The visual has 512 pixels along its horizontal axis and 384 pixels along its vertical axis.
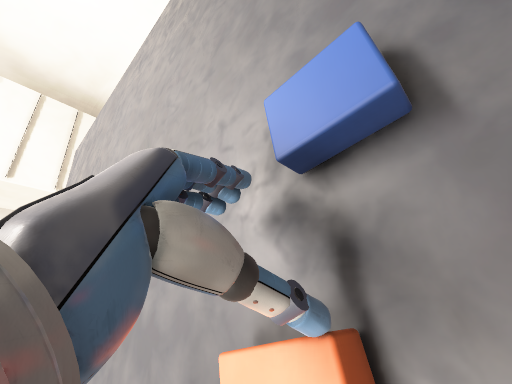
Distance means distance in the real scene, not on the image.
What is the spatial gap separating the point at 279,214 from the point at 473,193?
112 mm

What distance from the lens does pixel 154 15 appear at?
2.662 metres

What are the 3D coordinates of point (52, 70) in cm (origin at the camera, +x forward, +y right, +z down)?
(296.6, -235.4, -140.6)

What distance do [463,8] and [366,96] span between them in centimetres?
7.8

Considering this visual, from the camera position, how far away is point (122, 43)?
2840 millimetres

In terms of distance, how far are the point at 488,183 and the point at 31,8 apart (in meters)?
3.692

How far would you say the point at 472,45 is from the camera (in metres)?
0.134

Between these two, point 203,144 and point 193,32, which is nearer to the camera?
point 203,144

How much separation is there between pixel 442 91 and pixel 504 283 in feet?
0.320

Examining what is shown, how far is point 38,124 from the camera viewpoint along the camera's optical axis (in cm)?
224.9

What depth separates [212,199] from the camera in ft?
0.606

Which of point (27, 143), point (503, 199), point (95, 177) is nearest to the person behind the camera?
point (95, 177)

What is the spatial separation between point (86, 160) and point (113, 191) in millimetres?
875

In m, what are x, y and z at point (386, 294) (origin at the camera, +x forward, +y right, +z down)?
(0.129, 0.065, 0.051)

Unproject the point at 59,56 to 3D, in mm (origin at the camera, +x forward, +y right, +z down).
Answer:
(2852, -2185, -1507)

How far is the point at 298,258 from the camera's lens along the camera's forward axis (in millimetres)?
170

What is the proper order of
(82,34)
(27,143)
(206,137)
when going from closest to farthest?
1. (206,137)
2. (27,143)
3. (82,34)

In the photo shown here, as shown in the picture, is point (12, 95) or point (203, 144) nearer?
point (203, 144)

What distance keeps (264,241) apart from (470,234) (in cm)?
12.2

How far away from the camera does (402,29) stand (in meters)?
0.166

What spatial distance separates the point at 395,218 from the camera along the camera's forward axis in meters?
0.136

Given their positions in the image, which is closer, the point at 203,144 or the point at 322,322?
the point at 322,322

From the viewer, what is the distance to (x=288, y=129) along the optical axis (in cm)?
16.8
